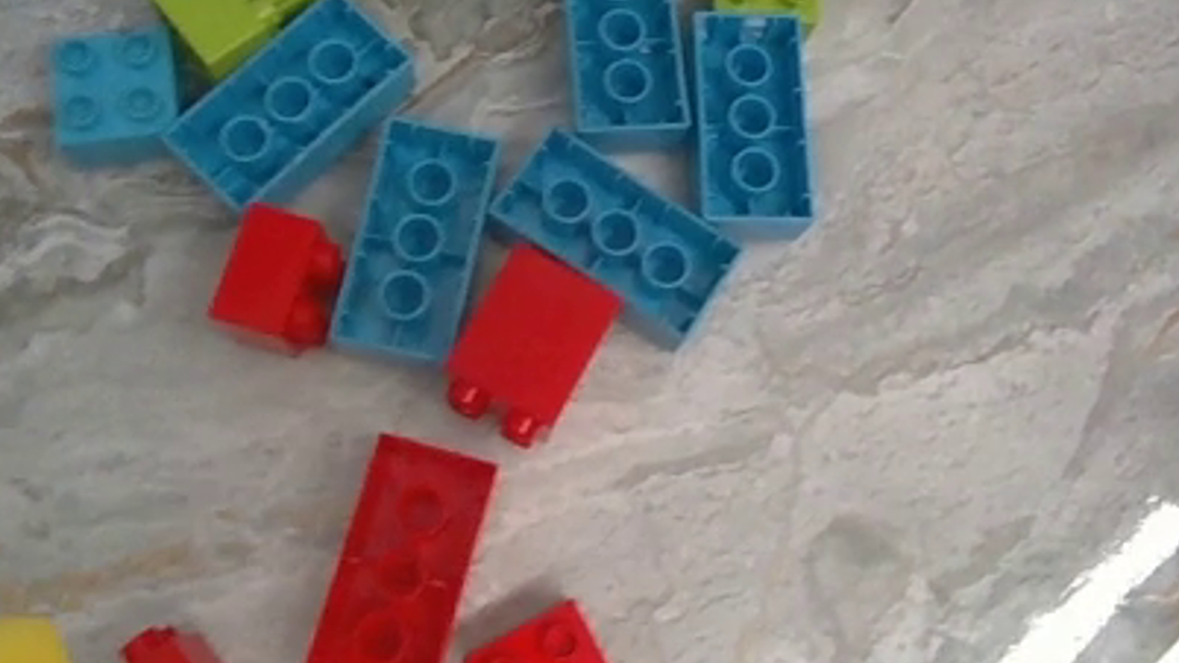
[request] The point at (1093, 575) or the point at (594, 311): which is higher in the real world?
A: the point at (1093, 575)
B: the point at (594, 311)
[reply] B
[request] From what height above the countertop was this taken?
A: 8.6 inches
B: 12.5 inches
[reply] B
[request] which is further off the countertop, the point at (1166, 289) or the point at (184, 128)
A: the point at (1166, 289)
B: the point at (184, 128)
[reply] B
